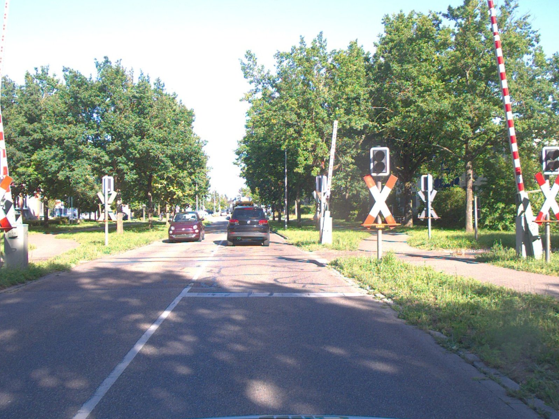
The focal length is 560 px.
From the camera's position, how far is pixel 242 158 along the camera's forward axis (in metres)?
48.3

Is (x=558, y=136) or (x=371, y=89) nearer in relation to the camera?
(x=558, y=136)

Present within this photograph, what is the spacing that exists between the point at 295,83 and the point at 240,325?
24.8 meters

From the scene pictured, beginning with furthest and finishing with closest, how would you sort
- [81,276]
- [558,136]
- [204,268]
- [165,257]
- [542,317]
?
[558,136] > [165,257] > [204,268] > [81,276] > [542,317]

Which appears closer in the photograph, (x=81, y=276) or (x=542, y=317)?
(x=542, y=317)

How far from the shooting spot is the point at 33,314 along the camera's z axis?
852 centimetres

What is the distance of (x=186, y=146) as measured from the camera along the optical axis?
1321 inches

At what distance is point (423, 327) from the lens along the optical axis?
24.1 feet

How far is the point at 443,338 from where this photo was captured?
259 inches

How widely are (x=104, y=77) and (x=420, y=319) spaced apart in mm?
27381

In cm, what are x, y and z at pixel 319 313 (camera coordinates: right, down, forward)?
(59, 145, 831)

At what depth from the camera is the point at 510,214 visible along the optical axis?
33.6 metres

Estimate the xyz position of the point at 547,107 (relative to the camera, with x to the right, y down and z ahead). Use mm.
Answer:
(12119, -4424, 25621)

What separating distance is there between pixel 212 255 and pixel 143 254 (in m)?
3.08

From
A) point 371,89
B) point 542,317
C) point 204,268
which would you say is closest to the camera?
point 542,317

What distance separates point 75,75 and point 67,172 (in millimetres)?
5543

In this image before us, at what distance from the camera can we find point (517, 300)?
7.98 m

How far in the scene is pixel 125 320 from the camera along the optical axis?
303 inches

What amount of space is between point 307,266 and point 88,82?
2086cm

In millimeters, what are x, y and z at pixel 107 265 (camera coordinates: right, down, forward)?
(-4923, 1530, 16126)

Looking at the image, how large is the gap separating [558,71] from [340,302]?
78.2 ft

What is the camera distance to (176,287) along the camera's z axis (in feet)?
36.8
